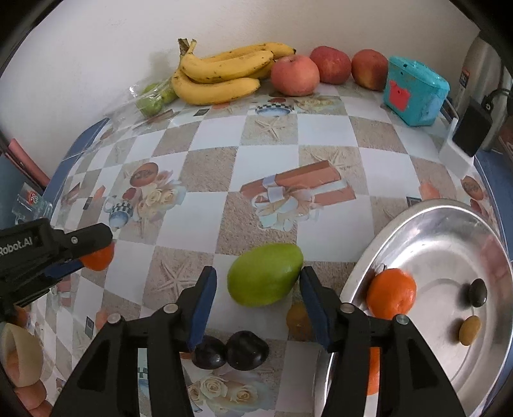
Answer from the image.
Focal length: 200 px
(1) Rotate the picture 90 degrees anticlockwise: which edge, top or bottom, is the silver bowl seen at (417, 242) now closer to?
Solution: top
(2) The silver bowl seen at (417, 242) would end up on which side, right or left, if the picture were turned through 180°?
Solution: left
